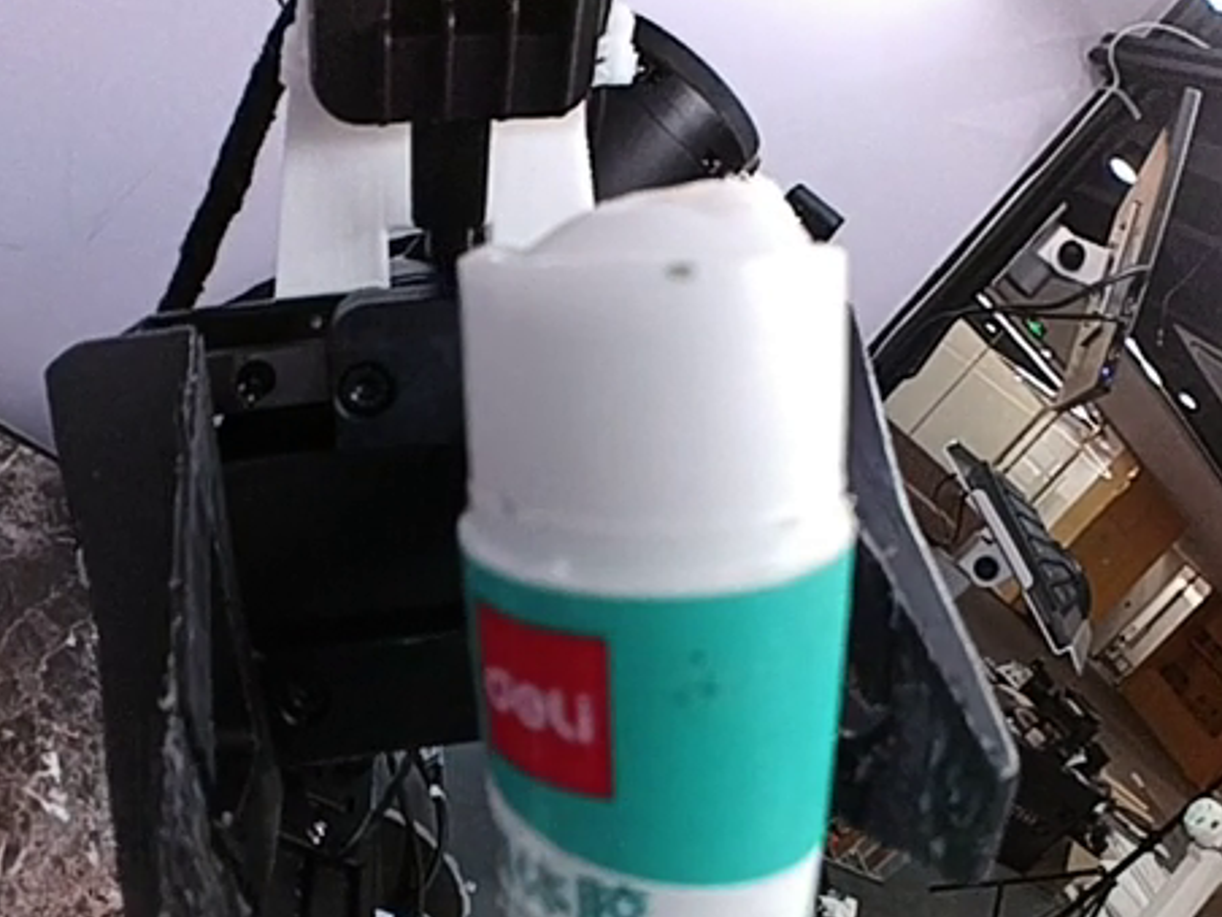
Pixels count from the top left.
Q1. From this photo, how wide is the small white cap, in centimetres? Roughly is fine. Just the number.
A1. 2

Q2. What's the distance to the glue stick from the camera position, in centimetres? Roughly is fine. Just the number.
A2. 5

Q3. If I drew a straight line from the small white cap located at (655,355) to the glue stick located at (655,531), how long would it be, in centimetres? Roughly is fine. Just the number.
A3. 1

